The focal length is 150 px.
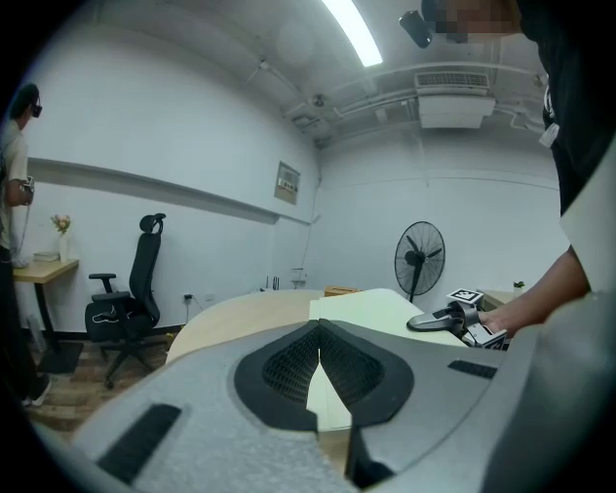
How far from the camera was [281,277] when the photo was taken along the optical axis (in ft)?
7.12

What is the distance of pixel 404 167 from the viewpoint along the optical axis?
169.6cm

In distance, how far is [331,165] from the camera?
7.807 ft

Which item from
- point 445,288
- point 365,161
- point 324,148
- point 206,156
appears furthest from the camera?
point 324,148

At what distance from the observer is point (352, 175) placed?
2148 mm

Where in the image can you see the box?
(372,311)

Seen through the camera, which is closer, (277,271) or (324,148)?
(277,271)

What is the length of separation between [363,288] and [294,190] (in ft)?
5.78

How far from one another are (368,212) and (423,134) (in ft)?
4.95

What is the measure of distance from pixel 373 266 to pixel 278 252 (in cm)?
134.8

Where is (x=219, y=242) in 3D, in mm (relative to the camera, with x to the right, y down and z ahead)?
(-980, -50, 1502)

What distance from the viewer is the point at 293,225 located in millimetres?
2264

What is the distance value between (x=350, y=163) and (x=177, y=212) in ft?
8.00

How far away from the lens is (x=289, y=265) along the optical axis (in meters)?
2.27

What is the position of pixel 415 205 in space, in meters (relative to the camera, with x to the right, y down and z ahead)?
(1.389, -0.541, 1.610)

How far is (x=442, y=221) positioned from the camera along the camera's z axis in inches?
55.42

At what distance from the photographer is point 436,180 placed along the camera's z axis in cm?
145.3

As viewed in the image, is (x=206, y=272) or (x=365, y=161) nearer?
(x=206, y=272)
